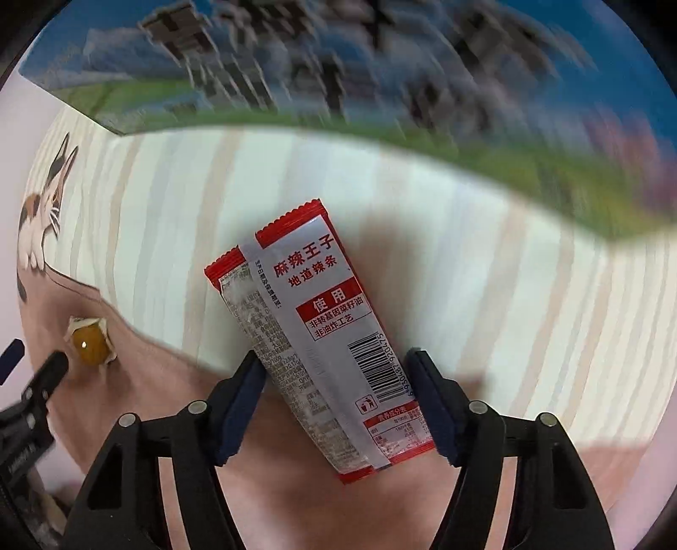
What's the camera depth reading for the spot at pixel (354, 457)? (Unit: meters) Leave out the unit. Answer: 0.104
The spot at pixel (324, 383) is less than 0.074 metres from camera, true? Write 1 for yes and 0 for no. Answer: 0
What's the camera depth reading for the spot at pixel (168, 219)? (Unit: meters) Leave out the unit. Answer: 0.112
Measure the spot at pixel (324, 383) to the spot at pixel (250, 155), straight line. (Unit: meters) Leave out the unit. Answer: 0.105
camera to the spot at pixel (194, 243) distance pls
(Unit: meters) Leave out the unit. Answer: 0.111
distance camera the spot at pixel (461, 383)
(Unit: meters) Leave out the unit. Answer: 0.099
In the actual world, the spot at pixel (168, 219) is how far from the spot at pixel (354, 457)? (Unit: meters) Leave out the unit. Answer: 0.153
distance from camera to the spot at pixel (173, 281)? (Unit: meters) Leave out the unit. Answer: 0.114
